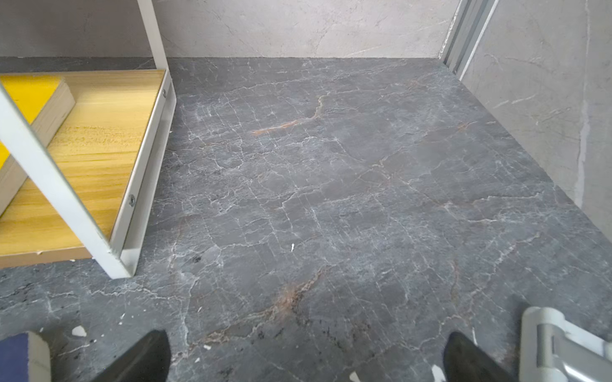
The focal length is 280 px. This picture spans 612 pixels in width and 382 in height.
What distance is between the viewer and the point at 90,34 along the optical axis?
363 mm

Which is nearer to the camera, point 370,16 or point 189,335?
point 189,335

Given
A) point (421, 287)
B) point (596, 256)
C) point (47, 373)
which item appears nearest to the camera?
point (47, 373)

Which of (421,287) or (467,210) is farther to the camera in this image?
(467,210)

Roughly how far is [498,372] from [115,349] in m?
0.186

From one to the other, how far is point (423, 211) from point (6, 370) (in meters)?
0.269

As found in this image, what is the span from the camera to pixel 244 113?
315mm

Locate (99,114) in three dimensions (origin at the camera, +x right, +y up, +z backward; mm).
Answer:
(-170, 60, -230)

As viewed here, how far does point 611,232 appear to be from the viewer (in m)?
0.279

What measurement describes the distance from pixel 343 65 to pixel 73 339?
0.392 metres

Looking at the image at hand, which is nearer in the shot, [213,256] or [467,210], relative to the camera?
[213,256]

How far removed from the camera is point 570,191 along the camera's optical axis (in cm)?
31.3

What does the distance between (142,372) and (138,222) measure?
14.9 cm

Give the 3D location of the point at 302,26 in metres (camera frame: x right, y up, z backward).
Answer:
(-0.006, 0.225, -0.405)

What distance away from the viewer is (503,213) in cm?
24.3

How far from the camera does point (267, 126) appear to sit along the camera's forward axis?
301mm

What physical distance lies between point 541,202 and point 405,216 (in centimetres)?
13.1

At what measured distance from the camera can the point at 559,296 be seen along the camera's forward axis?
198 millimetres

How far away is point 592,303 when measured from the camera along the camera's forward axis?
19.6 cm

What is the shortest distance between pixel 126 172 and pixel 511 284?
0.281m

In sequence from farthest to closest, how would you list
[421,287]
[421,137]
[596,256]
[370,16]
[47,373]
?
[370,16]
[421,137]
[596,256]
[421,287]
[47,373]

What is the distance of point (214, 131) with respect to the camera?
0.291 m

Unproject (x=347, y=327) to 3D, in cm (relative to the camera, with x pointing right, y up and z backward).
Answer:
(2.6, -7.9, -17.8)
